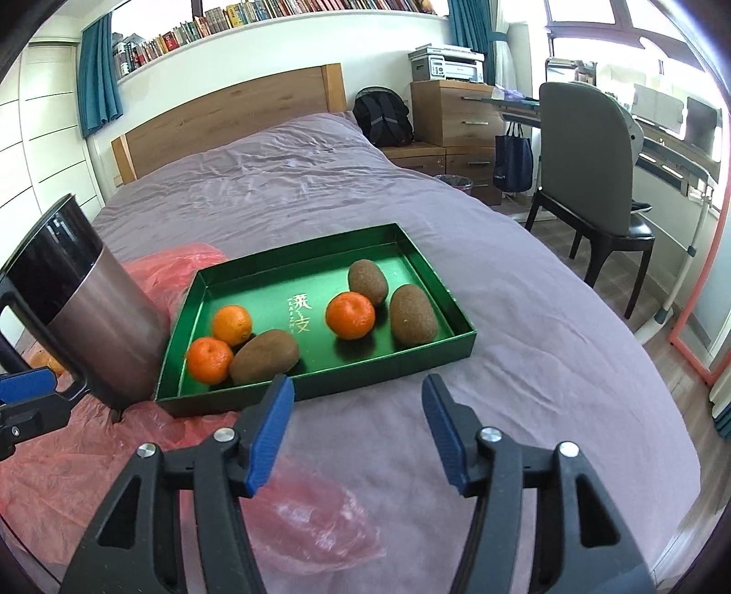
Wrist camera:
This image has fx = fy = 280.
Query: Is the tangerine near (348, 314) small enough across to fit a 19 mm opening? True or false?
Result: false
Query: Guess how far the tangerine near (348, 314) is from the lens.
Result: ~24.7 cm
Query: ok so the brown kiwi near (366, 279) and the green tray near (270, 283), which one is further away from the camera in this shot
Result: the green tray
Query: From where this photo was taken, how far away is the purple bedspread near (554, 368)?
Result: ~19.7 cm
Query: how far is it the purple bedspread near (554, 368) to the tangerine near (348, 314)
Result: ~19.2 cm
